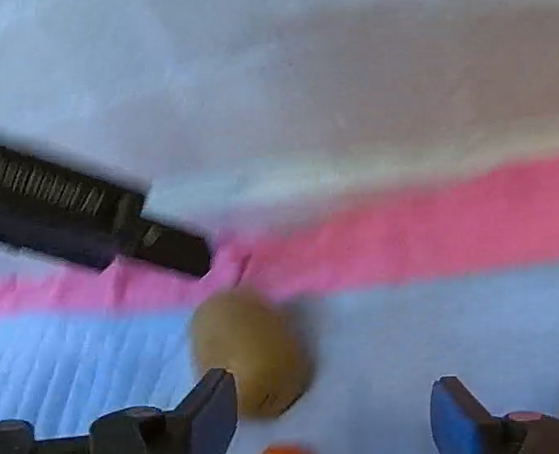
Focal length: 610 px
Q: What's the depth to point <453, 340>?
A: 11.6 in
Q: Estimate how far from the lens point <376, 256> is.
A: 13.6 in
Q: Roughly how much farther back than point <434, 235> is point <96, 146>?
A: 3.7 in
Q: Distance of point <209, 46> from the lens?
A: 13.3 in
